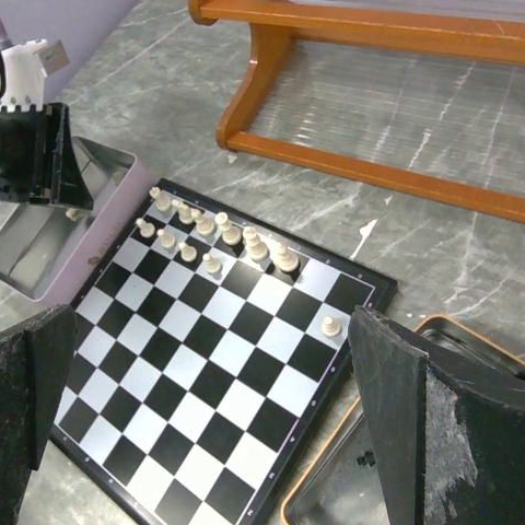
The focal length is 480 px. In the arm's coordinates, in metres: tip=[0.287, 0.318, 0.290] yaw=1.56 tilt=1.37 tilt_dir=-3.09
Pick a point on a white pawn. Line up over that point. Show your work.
White pawn: pixel (144, 226)
Spot straight below the gripper: (326, 439)
Offset right in the picture ≈ -0.167 m
Offset up in the picture ≈ 0.217 m
Picture right, in the arm's axes = (cos(yaw), sin(yaw)) = (cos(1.56), sin(1.56)) = (0.011, 1.000)
Picture up, in the arm's axes = (-sin(yaw), cos(yaw)) = (-1.000, 0.011)
Move = offset right * picture right + offset up * picture up = -0.167 * (0.011, 1.000) + 0.217 * (-1.000, 0.011) = (-0.219, -0.165) m
Goal = tip + move = (0.287, 0.318) + (-0.219, -0.165) = (0.068, 0.153) m
Length of the move = sqrt((-0.219)^2 + (-0.165)^2) = 0.274 m
Lined up before the move (within 0.02 m)? 0.274 >= 0.02, so no
